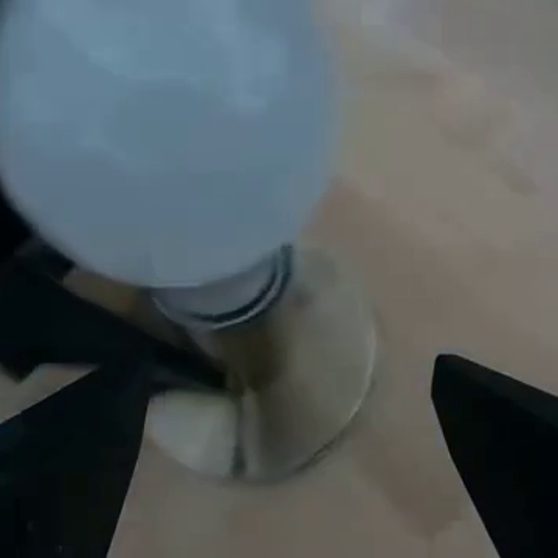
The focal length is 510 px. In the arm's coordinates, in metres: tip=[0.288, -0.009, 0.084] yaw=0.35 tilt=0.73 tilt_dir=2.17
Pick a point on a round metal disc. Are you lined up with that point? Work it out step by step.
Round metal disc: at (323, 365)
Going straight down, the gripper lands at: (322, 411)
Offset right in the image ≈ 0.001 m
Offset up in the image ≈ 0.019 m
Image right, in the arm's axes = (cos(yaw), sin(yaw)) = (cos(0.35), sin(0.35)) = (0.939, 0.343)
Image up, in the arm's axes = (-sin(yaw), cos(yaw)) = (-0.343, 0.939)
Move = offset right * image right + offset up * image up = 0.001 * (0.939, 0.343) + 0.019 * (-0.343, 0.939) = (-0.006, 0.018) m
Goal = tip + move = (0.288, -0.009) + (-0.006, 0.018) = (0.282, 0.009) m
Length of the move = sqrt((-0.006)^2 + 0.018^2) = 0.019 m
Lined up (within 0.02 m)? 0.019 < 0.02, so yes
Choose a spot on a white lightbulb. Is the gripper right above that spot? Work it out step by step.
White lightbulb: at (152, 141)
Going straight down, the gripper lands at: (322, 411)
Offset right in the image ≈ -0.017 m
Offset up in the image ≈ 0.032 m
Image right, in the arm's axes = (cos(yaw), sin(yaw)) = (cos(0.35), sin(0.35)) = (0.939, 0.343)
Image up, in the arm's axes = (-sin(yaw), cos(yaw)) = (-0.343, 0.939)
Move = offset right * image right + offset up * image up = -0.017 * (0.939, 0.343) + 0.032 * (-0.343, 0.939) = (-0.027, 0.024) m
Goal = tip + move = (0.288, -0.009) + (-0.027, 0.024) = (0.261, 0.015) m
Length of the move = sqrt((-0.027)^2 + 0.024^2) = 0.036 m
Lined up (within 0.02 m)? 0.036 >= 0.02, so no
